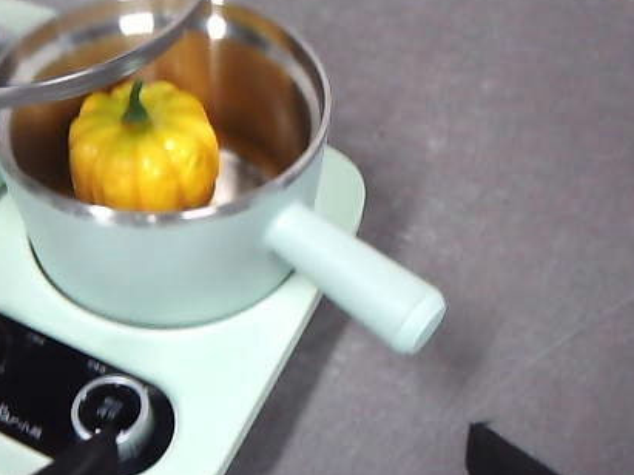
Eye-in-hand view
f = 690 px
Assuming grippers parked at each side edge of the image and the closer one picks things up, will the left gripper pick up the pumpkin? yes
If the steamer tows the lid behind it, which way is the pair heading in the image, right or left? right
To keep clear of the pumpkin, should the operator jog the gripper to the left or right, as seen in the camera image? right
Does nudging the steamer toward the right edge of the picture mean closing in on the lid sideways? no
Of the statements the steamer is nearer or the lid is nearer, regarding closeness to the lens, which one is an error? the lid is nearer
